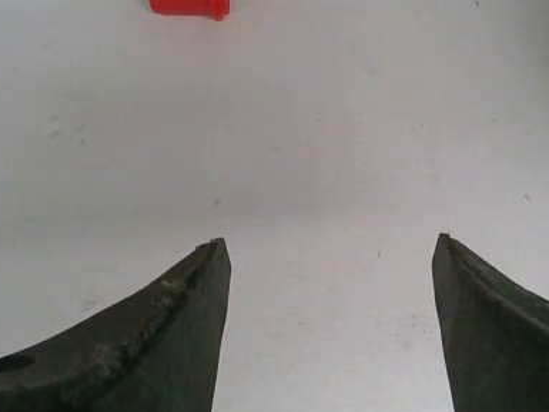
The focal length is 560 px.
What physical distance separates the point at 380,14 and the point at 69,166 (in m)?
0.205

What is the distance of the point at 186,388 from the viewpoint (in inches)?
4.18

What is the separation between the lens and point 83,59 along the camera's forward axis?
31.7 centimetres

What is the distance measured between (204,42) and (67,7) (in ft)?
0.268

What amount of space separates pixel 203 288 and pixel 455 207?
0.234 m

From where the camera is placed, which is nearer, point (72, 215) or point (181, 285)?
point (181, 285)

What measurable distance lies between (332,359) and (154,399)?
0.220 m

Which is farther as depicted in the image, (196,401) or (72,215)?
(72,215)

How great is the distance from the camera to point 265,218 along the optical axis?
308 mm

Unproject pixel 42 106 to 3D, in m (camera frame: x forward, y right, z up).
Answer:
(0.310, -0.128, 0.055)

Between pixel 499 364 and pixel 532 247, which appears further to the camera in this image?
pixel 532 247

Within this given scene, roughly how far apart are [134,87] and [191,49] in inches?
1.58

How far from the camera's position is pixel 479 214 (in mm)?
320

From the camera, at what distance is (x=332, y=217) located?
0.312 metres

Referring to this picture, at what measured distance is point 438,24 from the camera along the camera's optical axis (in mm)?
342

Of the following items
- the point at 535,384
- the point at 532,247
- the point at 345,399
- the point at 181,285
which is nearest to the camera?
the point at 535,384

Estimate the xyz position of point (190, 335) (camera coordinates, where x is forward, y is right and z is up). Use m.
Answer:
(0.109, -0.016, -0.025)

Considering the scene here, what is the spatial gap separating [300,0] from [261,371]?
21.7cm

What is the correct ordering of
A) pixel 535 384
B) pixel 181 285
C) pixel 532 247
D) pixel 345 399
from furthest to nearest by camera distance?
pixel 532 247, pixel 345 399, pixel 181 285, pixel 535 384

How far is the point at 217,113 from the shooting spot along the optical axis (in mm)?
318

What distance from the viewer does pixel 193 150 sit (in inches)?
12.30

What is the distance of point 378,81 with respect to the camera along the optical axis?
1.083ft

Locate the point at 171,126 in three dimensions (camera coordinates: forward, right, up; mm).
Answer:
(314, -57, 45)
